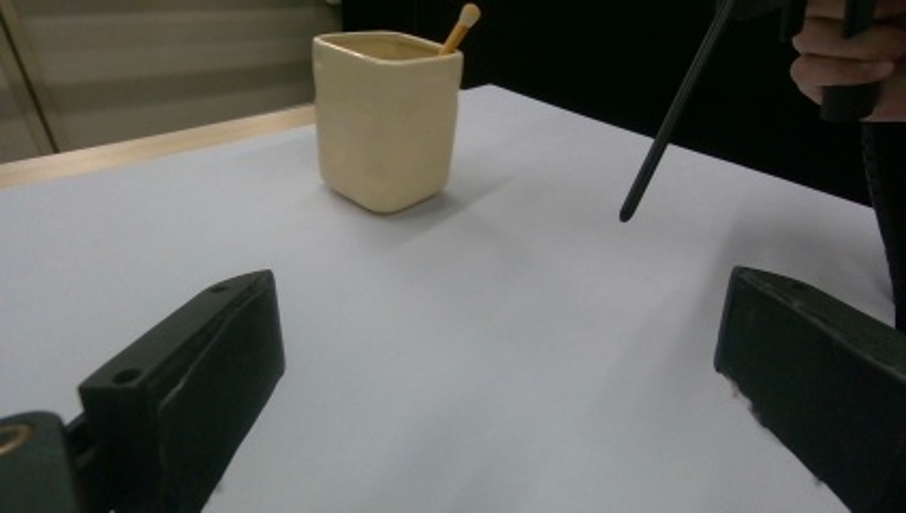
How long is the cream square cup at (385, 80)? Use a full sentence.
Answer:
Lengthwise, the cream square cup at (385, 80) comes in at around 140 mm.
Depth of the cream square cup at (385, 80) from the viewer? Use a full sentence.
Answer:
Looking through the camera, the cream square cup at (385, 80) is about 282 mm away.
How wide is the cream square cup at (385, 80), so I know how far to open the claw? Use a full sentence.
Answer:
The estimated width of the cream square cup at (385, 80) is 99 mm.
